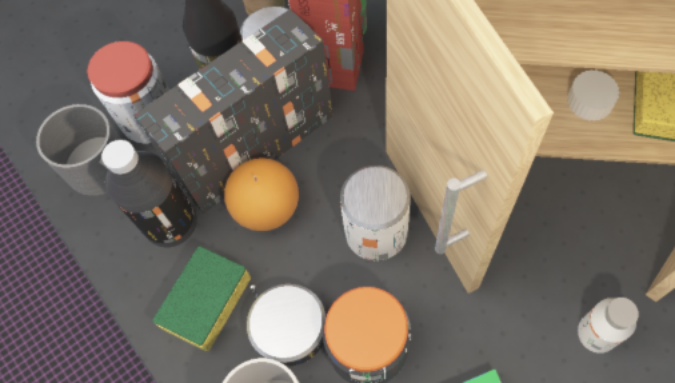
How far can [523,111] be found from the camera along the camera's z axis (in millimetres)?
444

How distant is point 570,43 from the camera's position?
0.689 metres

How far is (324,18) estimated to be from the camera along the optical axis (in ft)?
2.592

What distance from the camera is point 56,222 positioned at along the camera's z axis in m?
0.871

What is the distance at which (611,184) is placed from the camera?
2.768 ft

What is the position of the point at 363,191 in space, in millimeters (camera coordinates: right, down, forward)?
(28, 0, 741)

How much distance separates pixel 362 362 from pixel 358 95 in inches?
14.61

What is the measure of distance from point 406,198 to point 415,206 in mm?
117

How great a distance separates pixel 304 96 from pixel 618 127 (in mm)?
398

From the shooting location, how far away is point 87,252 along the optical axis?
85.3cm

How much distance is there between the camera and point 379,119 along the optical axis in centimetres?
90.1

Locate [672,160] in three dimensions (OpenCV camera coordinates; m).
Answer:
(0.418, -0.038, 0.845)

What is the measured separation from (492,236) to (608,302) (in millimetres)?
176

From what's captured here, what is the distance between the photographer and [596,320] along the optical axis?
0.710 metres

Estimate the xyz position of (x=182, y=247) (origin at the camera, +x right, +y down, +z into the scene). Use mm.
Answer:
(-181, 65, 848)

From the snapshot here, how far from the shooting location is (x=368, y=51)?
944mm
